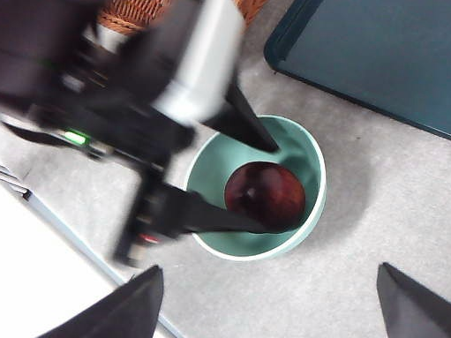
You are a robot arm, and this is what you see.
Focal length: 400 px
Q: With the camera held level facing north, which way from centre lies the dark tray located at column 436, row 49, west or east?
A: east
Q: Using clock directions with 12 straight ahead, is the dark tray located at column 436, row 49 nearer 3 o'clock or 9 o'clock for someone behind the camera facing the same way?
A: 3 o'clock
